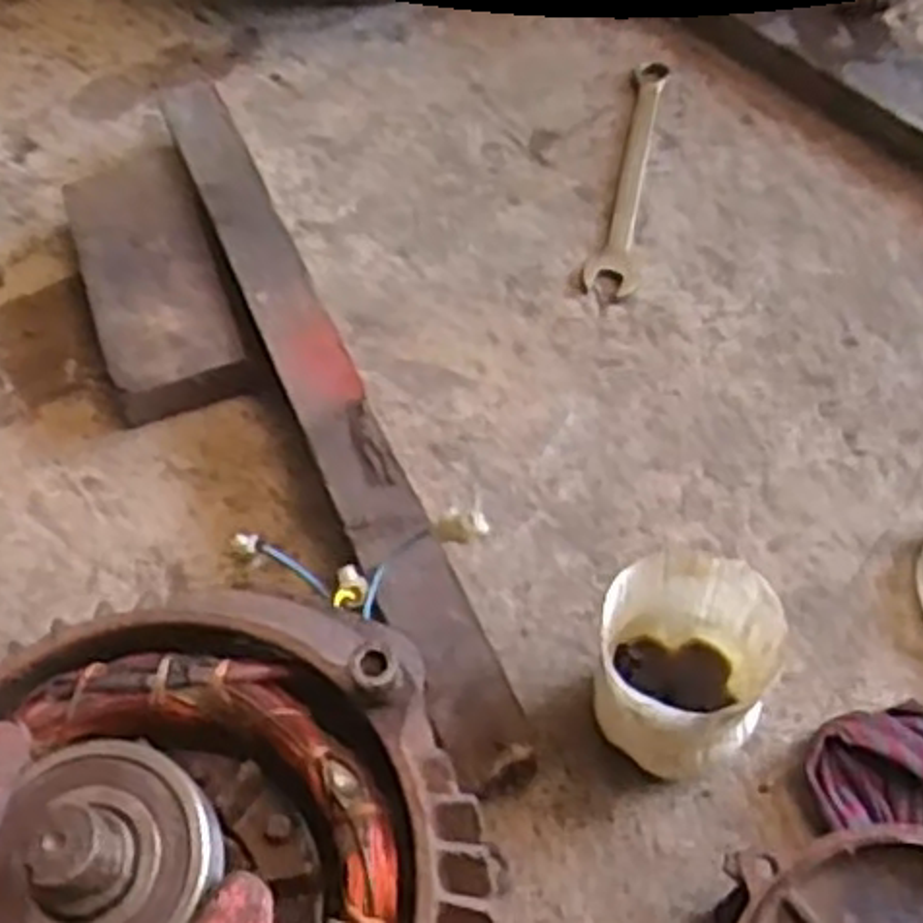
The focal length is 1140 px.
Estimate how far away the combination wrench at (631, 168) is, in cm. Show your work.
Edges: (648, 62), (610, 302)
Actual span across the view ≈ 19.5 cm
Span in pixels = sqrt((648 - 610)^2 + (302 - 62)^2) = 243 px
Distance = focal length * actual span / span in pixels = 1140 * 19.5 / 243 = 91.5 cm
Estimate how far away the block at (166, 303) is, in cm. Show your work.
Edges: (114, 164), (201, 407)
Actual span across the view ≈ 19.6 cm
Span in pixels = sqrt((201 - 114)^2 + (407 - 164)^2) = 258 px
Distance = focal length * actual span / span in pixels = 1140 * 19.6 / 258 = 86.6 cm
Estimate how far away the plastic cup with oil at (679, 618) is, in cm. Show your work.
Edges: (689, 549), (689, 780)
Actual span across the view ≈ 13.1 cm
Span in pixels = 780 - 549 = 231 px
Distance = focal length * actual span / span in pixels = 1140 * 13.1 / 231 = 64.6 cm
